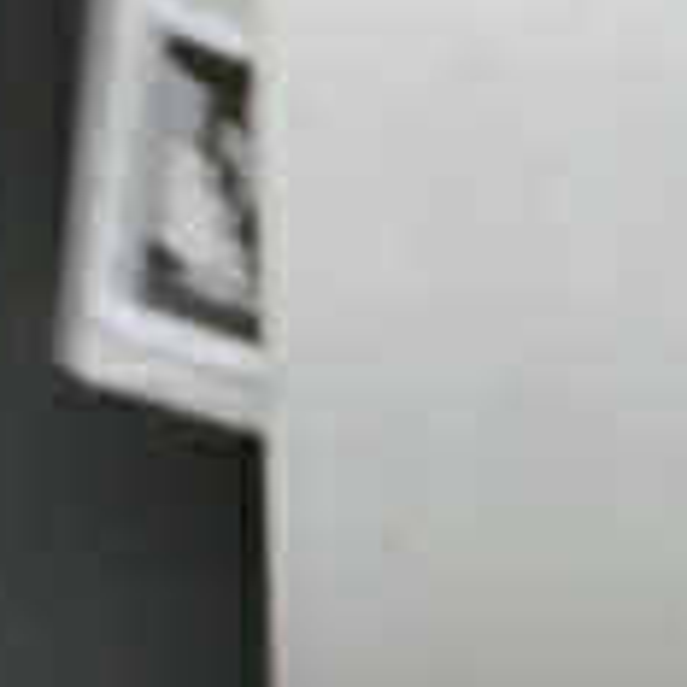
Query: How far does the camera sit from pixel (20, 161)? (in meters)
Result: 0.135 m.
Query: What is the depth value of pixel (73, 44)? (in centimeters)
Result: 13.1 cm from the camera.
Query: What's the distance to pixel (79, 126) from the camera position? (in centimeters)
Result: It's about 13.4 cm away.
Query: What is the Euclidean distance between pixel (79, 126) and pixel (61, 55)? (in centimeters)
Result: Roughly 0.6 cm in a straight line.
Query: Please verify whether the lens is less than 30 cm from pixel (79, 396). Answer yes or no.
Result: yes
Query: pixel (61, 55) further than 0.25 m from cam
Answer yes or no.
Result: no
